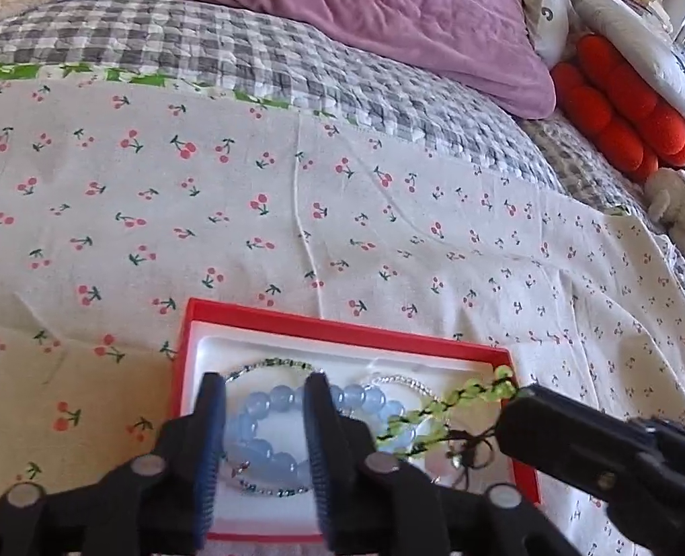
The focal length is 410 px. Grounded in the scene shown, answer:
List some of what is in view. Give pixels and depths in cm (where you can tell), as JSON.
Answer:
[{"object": "thin multicoloured beaded bracelet", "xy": [273, 366]}, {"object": "shallow red box", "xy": [347, 331], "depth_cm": 18.5}, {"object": "grey checked cover", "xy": [179, 42], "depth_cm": 28.4}, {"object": "pale blue bead bracelet", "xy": [273, 432]}, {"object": "green bead bracelet", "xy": [470, 391]}]

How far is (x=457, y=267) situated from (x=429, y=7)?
17.26 inches

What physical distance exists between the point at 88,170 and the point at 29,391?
0.148 m

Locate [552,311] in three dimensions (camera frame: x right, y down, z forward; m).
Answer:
(0.200, 0.030, 0.354)

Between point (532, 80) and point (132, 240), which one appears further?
point (532, 80)

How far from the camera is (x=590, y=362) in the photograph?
349mm

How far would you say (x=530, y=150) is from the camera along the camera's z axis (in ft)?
1.658

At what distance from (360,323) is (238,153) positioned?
14.3 cm

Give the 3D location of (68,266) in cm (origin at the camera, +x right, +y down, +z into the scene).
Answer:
(-13.5, -0.6, 17.3)

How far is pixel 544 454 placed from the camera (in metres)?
0.099

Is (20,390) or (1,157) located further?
(1,157)

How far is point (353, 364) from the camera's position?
7.54 inches

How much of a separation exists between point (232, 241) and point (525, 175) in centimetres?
37.4

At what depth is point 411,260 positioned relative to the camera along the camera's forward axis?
0.294 meters

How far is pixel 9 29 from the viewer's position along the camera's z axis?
22.3cm

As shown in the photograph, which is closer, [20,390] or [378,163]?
[20,390]

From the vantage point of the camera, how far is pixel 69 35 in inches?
9.46

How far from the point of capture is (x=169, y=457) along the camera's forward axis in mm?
75
